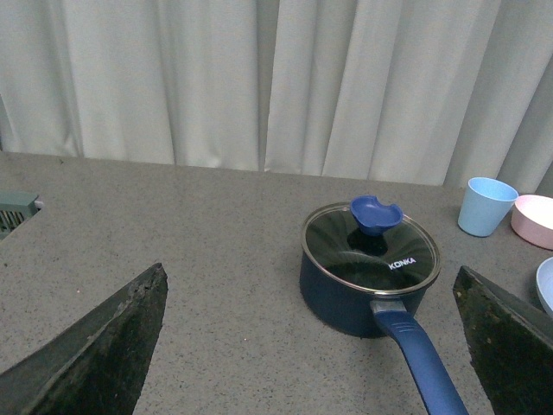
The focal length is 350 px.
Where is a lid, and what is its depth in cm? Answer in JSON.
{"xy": [394, 263], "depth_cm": 37.6}
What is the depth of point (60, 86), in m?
0.684
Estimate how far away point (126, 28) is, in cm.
60.3
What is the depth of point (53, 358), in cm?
6.4
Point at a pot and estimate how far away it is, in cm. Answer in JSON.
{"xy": [371, 261], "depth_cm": 39.5}
